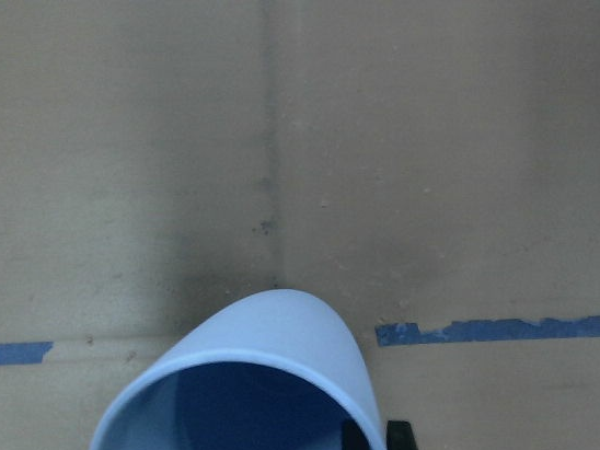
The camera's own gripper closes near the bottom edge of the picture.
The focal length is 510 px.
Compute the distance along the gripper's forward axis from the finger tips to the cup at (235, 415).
Close to 4.3 cm.
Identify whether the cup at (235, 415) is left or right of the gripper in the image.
Confirmed: left.
